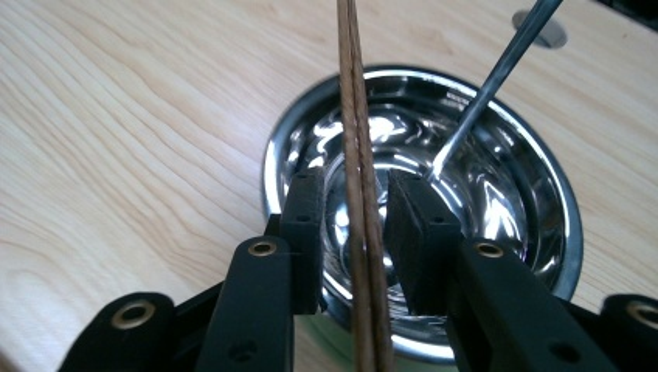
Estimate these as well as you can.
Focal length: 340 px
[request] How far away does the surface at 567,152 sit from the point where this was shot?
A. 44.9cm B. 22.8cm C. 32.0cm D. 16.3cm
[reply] B. 22.8cm
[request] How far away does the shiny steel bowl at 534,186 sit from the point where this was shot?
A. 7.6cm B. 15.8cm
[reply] B. 15.8cm
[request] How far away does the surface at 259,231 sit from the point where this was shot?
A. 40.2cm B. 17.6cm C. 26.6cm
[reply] B. 17.6cm
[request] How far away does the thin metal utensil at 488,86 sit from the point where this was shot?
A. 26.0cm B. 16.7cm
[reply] B. 16.7cm
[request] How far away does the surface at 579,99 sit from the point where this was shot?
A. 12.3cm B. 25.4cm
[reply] B. 25.4cm
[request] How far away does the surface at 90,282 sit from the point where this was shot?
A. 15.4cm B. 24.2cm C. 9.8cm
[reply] A. 15.4cm
